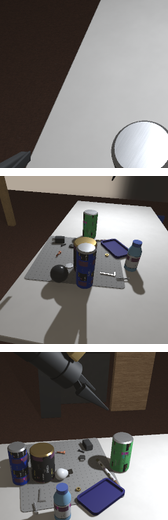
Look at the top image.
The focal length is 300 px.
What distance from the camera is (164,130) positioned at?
12.39 inches

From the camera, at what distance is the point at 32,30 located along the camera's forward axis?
6.734ft

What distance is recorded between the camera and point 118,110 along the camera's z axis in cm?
50.1

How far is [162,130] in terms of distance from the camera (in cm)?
31.5

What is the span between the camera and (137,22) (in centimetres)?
64.2

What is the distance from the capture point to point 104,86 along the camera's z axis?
0.541 meters
